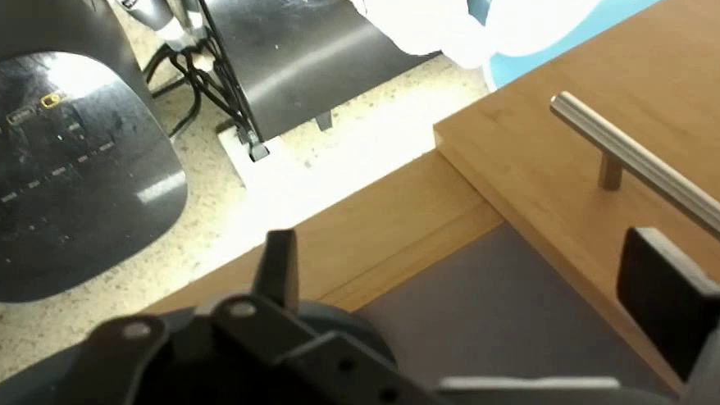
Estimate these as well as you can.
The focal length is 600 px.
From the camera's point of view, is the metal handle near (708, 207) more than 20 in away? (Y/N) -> N
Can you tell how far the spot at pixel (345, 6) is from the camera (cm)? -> 63
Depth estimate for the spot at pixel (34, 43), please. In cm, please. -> 51
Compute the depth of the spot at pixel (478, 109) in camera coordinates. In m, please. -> 0.33
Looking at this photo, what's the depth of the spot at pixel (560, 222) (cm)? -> 28
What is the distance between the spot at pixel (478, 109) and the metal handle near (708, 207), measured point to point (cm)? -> 13
